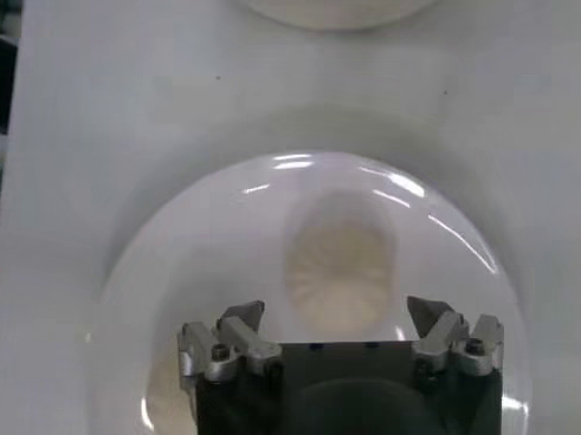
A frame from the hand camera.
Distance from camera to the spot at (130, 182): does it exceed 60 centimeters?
no
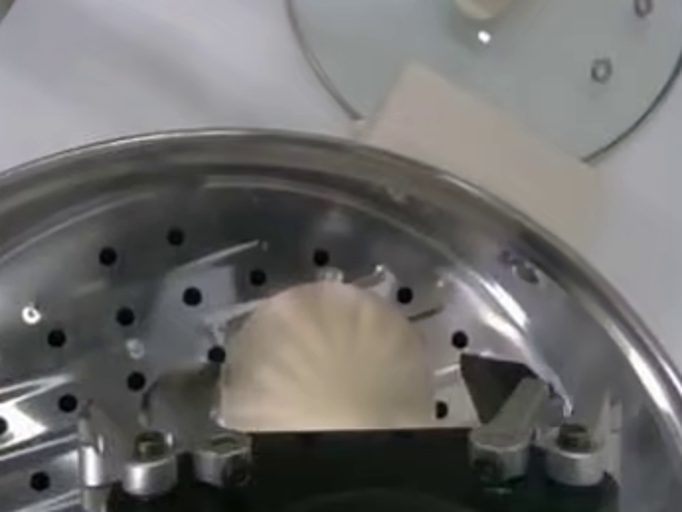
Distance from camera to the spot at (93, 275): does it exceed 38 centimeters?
no
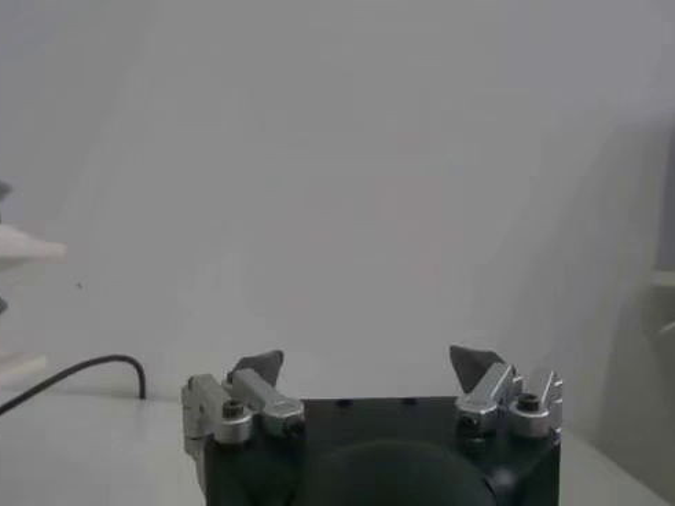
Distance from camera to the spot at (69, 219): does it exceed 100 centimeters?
no
